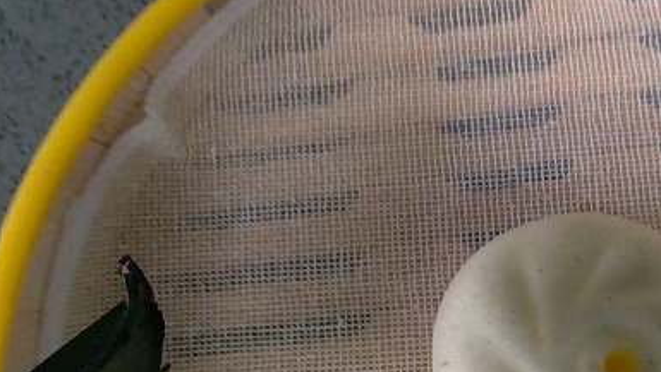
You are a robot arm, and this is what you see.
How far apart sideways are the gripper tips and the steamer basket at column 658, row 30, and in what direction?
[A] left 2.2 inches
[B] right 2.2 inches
[B]
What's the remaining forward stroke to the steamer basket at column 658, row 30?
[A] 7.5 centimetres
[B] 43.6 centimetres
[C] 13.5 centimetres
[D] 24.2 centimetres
[A]
